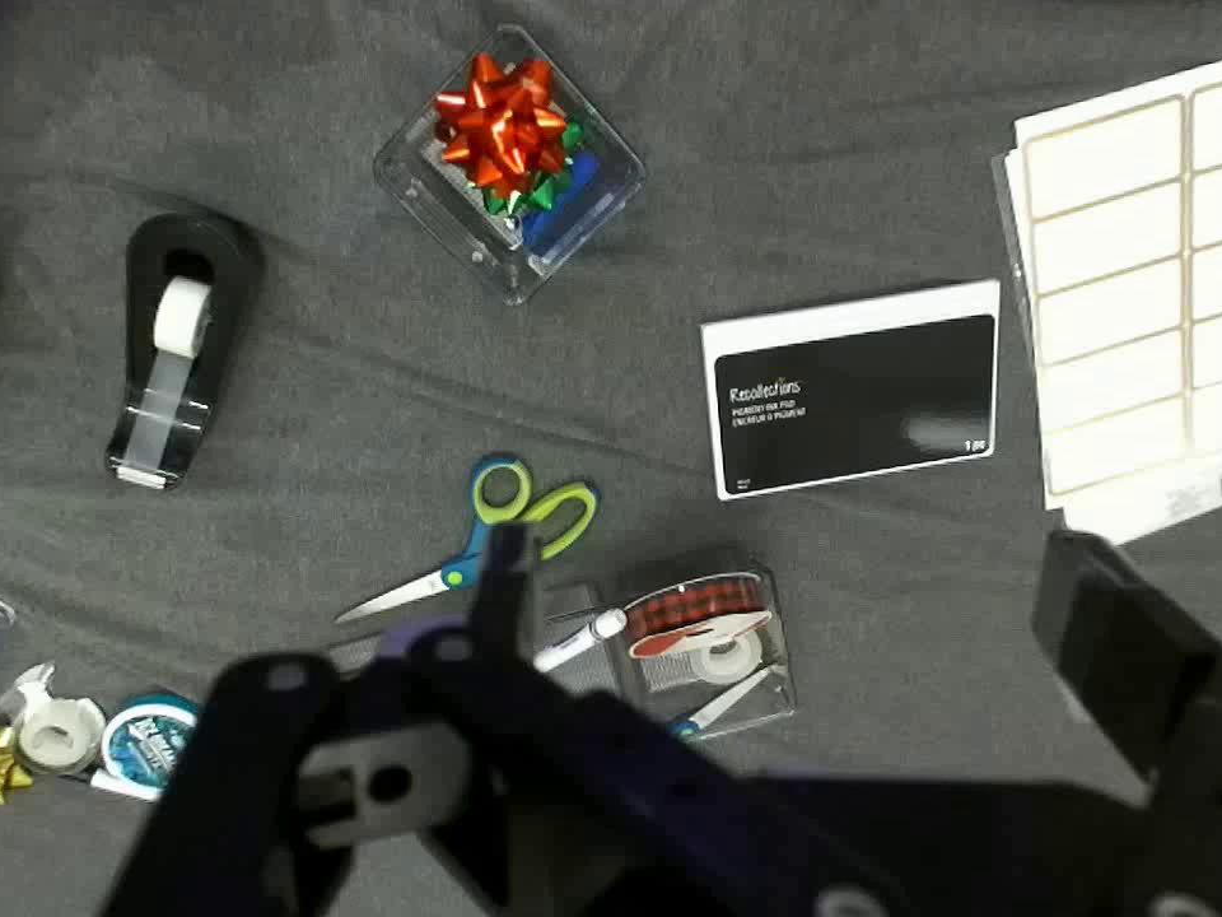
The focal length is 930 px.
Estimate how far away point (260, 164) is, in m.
0.540
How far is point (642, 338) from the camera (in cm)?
60.7
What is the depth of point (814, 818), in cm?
8.5
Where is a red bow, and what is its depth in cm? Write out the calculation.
Location: (503, 129)
Opposite edges: (492, 58), (511, 193)
Span in the image = √((511 − 492)² + (193 − 58)²) = 136 px
Physical span ≈ 6.5 cm
Distance from the camera = focal length × physical span ÷ span in the image = 930 × 6.5 ÷ 136 = 44.4 cm
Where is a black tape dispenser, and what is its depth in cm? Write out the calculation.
Location: (192, 250)
Opposite edges: (171, 487), (199, 214)
Span in the image = √((199 − 171)² + (487 − 214)²) = 274 px
Physical span ≈ 15.7 cm
Distance from the camera = focal length × physical span ÷ span in the image = 930 × 15.7 ÷ 274 = 53.3 cm
